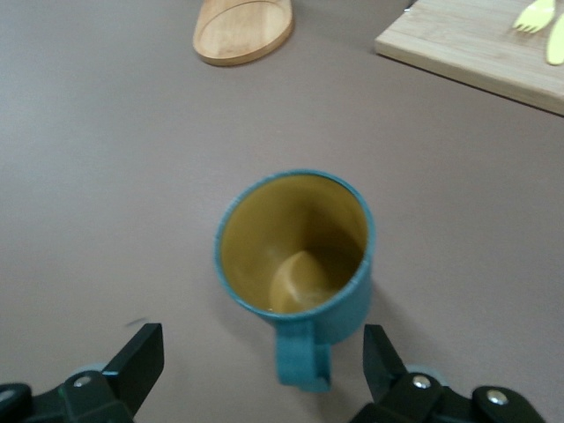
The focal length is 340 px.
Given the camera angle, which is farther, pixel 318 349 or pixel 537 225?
pixel 537 225

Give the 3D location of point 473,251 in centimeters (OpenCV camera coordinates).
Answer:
(13.5, 2.6, 24.2)

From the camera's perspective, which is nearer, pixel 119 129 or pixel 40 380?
pixel 40 380

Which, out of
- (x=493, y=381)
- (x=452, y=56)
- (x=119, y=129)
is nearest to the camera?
(x=493, y=381)

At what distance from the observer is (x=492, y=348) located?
0.687ft

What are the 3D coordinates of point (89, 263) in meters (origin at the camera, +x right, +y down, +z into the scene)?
(-0.183, 0.045, 0.317)

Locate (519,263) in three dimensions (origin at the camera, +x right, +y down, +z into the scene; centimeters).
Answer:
(16.0, 3.3, 23.1)

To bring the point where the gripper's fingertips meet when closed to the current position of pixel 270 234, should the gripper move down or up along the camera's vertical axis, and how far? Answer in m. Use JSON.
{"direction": "up", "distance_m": 0.049}

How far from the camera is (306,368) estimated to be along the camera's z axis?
0.504 feet

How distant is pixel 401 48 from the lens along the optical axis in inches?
13.73

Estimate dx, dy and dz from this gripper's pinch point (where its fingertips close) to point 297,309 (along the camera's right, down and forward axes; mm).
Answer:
(19, 7, 84)

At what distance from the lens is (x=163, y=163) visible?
36.4 centimetres

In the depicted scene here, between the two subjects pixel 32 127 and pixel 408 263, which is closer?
pixel 408 263

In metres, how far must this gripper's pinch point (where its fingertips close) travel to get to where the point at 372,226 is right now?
0.08

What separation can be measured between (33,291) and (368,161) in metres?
0.33

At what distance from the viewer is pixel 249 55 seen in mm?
416

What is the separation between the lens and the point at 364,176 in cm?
29.7

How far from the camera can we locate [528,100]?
0.962 ft

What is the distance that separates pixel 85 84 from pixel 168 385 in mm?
449

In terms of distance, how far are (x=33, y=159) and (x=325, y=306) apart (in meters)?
0.45

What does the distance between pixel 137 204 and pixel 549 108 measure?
38.4cm

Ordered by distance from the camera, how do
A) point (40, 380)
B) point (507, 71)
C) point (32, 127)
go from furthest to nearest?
point (32, 127) → point (507, 71) → point (40, 380)

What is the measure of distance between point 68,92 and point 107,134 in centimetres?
14.7

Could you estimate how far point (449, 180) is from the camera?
10.86 inches

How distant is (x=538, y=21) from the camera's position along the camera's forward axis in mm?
315

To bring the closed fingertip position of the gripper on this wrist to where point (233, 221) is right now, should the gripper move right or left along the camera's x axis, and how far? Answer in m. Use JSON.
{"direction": "left", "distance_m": 0.019}

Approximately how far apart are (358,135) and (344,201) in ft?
0.49
